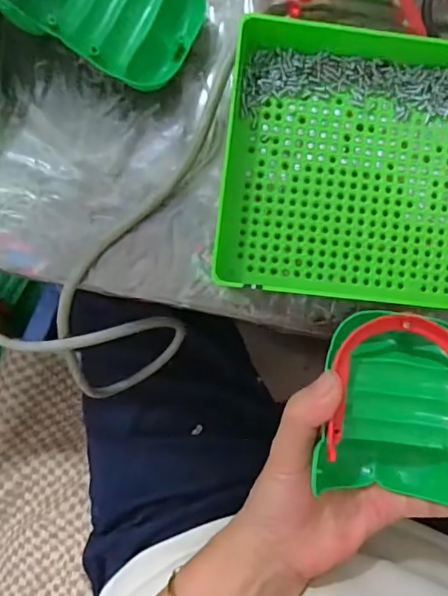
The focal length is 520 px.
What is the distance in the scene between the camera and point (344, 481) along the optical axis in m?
0.286

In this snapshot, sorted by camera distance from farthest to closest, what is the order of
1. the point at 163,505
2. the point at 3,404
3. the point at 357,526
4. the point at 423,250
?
the point at 3,404 → the point at 163,505 → the point at 423,250 → the point at 357,526

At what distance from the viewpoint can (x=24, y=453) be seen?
61.9 centimetres

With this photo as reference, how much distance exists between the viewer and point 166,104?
13.29 inches

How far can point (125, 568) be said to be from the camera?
42.3cm

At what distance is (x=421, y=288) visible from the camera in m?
0.309

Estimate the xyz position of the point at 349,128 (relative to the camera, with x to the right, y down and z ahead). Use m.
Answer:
(0.077, -0.101, 0.319)

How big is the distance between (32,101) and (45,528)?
422 mm

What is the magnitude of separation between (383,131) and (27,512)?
531mm

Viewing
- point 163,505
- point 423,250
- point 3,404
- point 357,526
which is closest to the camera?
point 357,526

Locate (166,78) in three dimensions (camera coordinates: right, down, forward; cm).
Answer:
(-3.2, -12.8, 33.0)

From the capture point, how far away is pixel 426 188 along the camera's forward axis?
313 mm

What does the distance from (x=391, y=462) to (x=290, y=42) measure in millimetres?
247

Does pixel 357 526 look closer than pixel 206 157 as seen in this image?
Yes

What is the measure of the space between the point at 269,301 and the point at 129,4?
18.5 centimetres

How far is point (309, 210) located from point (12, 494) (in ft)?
1.561

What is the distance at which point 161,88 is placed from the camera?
33.6 centimetres

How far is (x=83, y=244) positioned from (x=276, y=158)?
128 mm

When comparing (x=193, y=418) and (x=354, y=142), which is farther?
(x=193, y=418)

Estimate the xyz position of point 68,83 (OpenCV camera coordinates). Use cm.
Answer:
(-9.0, -12.7, 34.0)

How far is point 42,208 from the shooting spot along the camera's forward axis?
336mm

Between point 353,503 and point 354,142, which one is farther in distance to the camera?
point 354,142

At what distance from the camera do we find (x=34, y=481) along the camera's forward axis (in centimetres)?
58.9
